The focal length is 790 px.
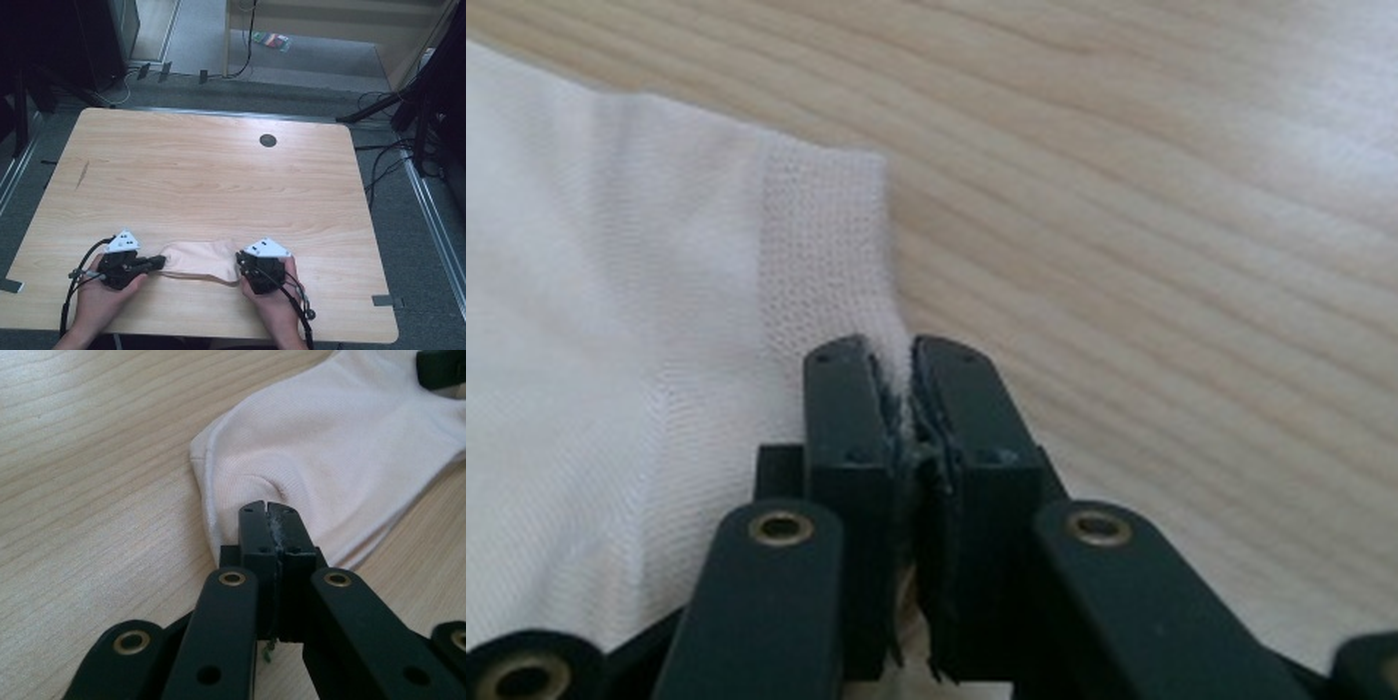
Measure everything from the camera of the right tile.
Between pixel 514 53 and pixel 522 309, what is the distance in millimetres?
79

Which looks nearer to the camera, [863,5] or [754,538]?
[754,538]

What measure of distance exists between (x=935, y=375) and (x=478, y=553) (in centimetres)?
5.8

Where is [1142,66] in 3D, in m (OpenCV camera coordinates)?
(0.040, -0.055, 0.161)

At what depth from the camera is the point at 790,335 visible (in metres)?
0.103

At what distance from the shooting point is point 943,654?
0.258 ft

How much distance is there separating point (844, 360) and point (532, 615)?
1.82 inches

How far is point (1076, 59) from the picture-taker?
161 mm

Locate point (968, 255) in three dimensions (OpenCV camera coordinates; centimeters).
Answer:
(0.6, -1.6, 13.6)

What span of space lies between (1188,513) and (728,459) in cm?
6.5

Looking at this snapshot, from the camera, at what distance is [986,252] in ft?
0.448

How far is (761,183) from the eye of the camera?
0.117 meters

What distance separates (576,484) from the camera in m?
0.092

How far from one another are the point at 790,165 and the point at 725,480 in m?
0.050

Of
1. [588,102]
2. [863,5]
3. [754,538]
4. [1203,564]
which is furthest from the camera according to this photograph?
[863,5]

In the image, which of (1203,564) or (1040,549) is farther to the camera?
(1203,564)

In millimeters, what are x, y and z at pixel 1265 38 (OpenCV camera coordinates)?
(65, -62, 167)

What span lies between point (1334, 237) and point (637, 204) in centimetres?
11.5

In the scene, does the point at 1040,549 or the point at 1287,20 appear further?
the point at 1287,20

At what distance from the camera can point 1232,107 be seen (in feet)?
0.513

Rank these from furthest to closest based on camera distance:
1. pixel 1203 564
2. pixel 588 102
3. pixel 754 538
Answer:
pixel 588 102 > pixel 1203 564 > pixel 754 538

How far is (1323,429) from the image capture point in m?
0.123

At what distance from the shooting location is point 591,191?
0.122 metres
